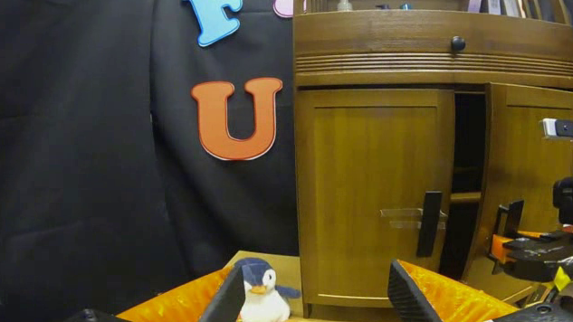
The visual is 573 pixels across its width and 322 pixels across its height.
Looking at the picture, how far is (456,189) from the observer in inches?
17.04

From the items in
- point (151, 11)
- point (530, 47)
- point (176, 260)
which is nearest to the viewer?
point (530, 47)

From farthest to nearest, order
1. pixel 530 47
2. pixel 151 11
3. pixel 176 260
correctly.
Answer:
pixel 176 260 > pixel 151 11 > pixel 530 47

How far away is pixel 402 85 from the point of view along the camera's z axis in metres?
0.416

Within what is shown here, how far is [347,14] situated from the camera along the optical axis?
1.370 ft

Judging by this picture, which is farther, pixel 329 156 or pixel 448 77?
pixel 329 156

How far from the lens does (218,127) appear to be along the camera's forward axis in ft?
3.092

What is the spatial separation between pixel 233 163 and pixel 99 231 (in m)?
0.509

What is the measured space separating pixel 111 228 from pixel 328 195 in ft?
2.215

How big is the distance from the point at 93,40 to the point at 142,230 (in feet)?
2.251

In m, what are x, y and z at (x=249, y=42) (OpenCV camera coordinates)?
(-0.131, -0.439, 0.873)

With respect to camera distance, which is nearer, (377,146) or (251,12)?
(377,146)

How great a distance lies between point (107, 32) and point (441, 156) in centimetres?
95.8

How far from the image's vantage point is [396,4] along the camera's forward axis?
66.7 centimetres

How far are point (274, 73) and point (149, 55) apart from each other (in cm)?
46.9

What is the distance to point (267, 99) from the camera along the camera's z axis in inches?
35.09

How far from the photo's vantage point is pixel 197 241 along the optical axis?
1.050 metres

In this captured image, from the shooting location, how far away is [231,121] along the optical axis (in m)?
0.933

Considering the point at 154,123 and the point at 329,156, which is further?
the point at 154,123

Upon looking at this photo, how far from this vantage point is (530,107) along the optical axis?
0.329 meters

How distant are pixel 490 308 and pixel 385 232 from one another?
42.0cm

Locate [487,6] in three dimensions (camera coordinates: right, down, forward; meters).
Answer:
(0.475, -0.420, 0.477)

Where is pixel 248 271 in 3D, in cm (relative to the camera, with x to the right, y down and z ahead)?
(-7.7, 24.0, 51.4)
